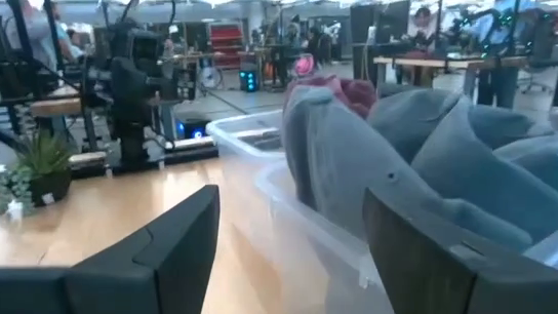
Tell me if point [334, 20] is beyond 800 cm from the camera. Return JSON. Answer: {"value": false}
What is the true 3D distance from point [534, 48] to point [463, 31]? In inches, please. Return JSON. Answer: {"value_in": 19.3}
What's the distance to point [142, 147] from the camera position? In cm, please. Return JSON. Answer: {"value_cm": 70.8}
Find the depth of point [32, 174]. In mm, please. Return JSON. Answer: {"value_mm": 543}
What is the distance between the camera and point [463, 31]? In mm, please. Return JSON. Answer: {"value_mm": 2369}
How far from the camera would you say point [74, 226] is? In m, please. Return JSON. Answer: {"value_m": 0.488}
